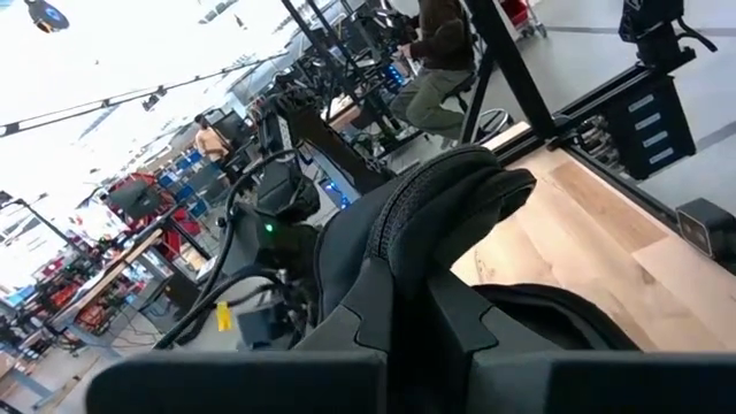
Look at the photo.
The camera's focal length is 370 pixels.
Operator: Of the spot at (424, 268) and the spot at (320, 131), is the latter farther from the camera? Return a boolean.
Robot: true
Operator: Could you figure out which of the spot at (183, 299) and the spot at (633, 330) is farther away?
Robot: the spot at (183, 299)
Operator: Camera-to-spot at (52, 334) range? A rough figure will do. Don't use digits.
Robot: three hundred thirteen centimetres
